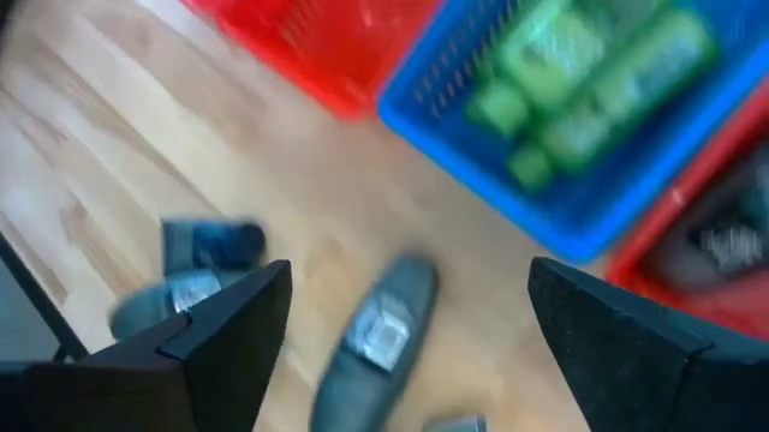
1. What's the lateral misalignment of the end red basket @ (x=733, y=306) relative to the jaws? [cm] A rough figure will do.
Laterally, the end red basket @ (x=733, y=306) lies away from the gripper tips by 15 centimeters to the right.
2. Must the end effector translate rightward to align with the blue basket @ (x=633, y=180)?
Yes
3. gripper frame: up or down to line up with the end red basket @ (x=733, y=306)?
In gripper coordinates, the vertical direction toward the end red basket @ (x=733, y=306) is down.
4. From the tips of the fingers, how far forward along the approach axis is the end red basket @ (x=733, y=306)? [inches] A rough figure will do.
Along where the gripper points, the separation between its tips and the end red basket @ (x=733, y=306) is 2 inches.
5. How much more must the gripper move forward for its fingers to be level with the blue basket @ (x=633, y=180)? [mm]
To be level with the blue basket @ (x=633, y=180), the gripper must still advance 57 millimeters.
